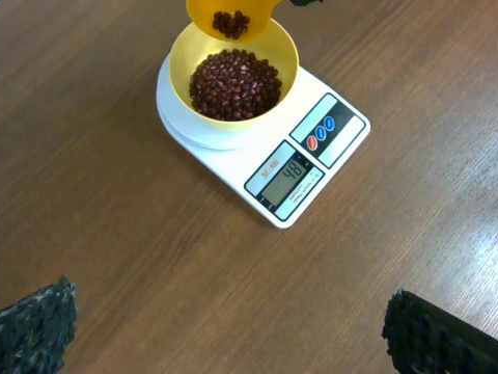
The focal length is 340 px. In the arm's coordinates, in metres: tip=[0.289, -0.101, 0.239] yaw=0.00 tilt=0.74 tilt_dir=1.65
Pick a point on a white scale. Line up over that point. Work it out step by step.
White scale: at (278, 160)
Where the gripper would land: (253, 291)
Error right in the image ≈ 0.027 m
Error up in the image ≈ 0.131 m
Image right, in the arm's axes = (cos(yaw), sin(yaw)) = (cos(0.00), sin(0.00)) = (1.000, 0.000)
Image up, in the arm's axes = (-sin(yaw), cos(yaw)) = (0.000, 1.000)
Move = error right × image right + error up × image up = 0.027 × (1.000, 0.000) + 0.131 × (0.000, 1.000) = (0.027, 0.131) m
Target = tip + move = (0.289, -0.101) + (0.027, 0.131) = (0.316, 0.030) m
Distance to move = √(0.027² + 0.131²) = 0.134 m
Lined up before moving (within 0.02 m)? 0.134 ≥ 0.02, so no
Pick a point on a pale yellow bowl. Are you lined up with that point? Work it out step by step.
Pale yellow bowl: at (273, 47)
Where the gripper would land: (253, 291)
Error right in the image ≈ 0.023 m
Error up in the image ≈ 0.236 m
Image right, in the arm's axes = (cos(yaw), sin(yaw)) = (cos(0.00), sin(0.00)) = (1.000, 0.000)
Image up, in the arm's axes = (-sin(yaw), cos(yaw)) = (0.000, 1.000)
Move = error right × image right + error up × image up = 0.023 × (1.000, 0.000) + 0.236 × (0.000, 1.000) = (0.023, 0.236) m
Target = tip + move = (0.289, -0.101) + (0.023, 0.236) = (0.312, 0.135) m
Distance to move = √(0.023² + 0.236²) = 0.237 m
Lined up (within 0.02 m)? 0.237 ≥ 0.02, so no
